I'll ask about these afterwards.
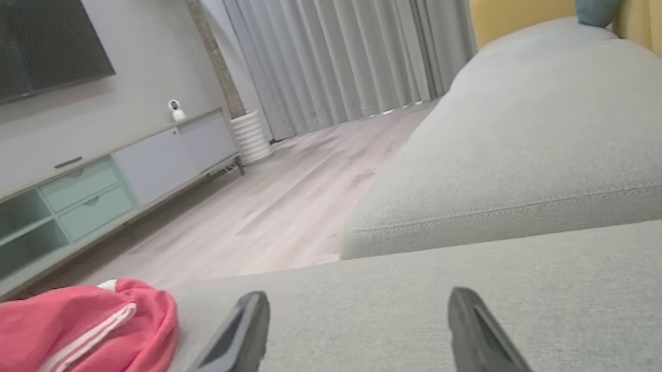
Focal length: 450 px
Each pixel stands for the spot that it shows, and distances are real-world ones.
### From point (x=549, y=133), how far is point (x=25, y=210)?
7.2 feet

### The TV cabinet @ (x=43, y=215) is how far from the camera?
6.9 feet

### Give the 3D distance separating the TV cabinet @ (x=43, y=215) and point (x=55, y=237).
0.4 feet

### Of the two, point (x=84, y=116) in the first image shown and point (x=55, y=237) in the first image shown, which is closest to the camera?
point (x=55, y=237) in the first image shown

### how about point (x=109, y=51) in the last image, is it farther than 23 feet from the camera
no

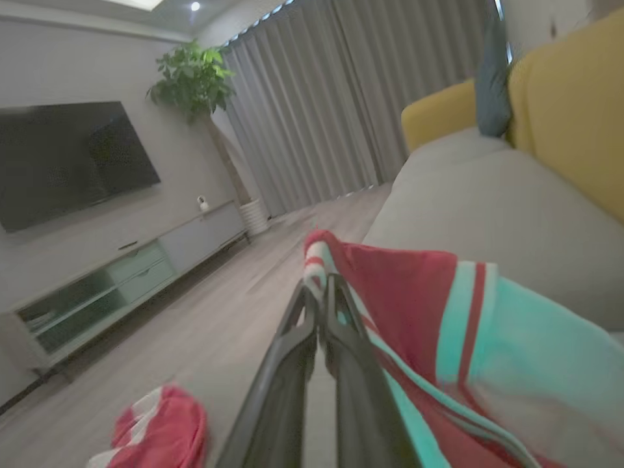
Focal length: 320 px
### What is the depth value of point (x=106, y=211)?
8.1 feet

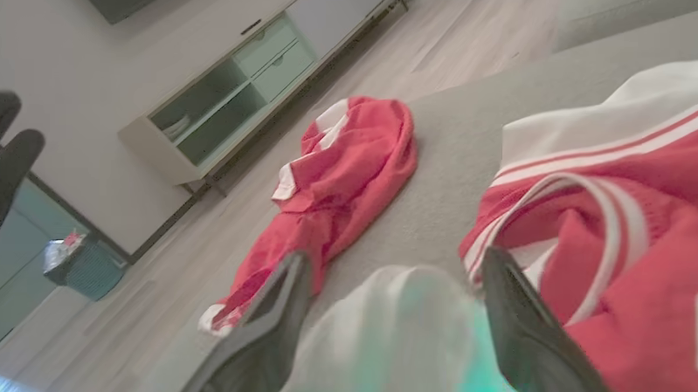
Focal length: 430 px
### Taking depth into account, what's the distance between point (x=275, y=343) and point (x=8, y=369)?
8.5 feet

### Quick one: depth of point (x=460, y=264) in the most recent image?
0.8 feet

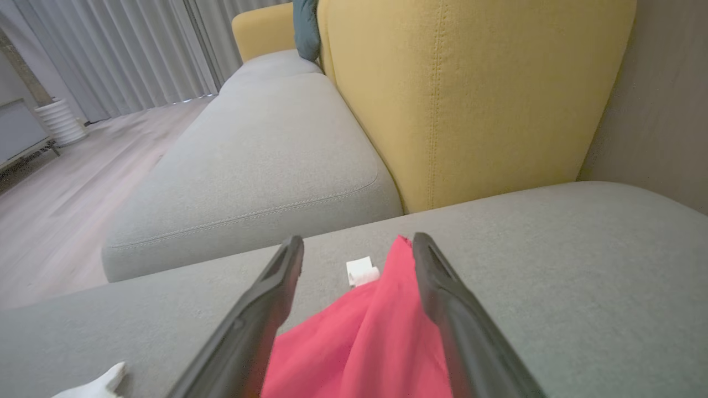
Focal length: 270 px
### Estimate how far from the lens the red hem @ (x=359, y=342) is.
0.6 feet

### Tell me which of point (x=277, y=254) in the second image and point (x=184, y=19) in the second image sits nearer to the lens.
point (x=277, y=254) in the second image

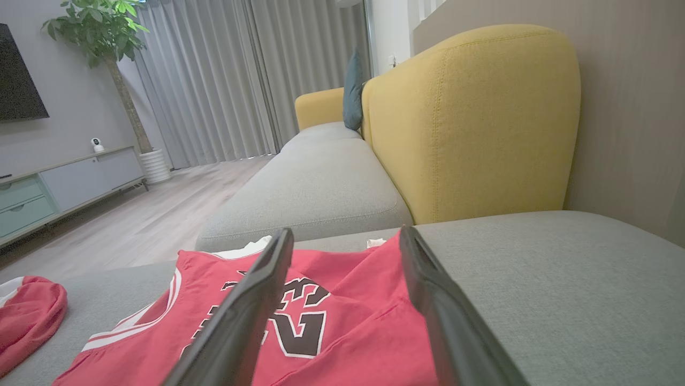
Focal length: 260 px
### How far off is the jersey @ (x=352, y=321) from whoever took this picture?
0.8 feet

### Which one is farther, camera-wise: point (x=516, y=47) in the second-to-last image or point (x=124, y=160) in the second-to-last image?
point (x=124, y=160) in the second-to-last image

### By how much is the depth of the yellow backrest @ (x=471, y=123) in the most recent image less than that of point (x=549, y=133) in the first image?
0.5 feet

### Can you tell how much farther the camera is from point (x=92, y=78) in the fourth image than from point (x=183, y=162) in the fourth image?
7.1 feet

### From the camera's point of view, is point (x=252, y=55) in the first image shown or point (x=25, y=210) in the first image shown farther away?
point (x=252, y=55) in the first image shown

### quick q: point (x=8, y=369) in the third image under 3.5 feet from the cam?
no

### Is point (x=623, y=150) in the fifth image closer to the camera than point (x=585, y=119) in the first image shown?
yes

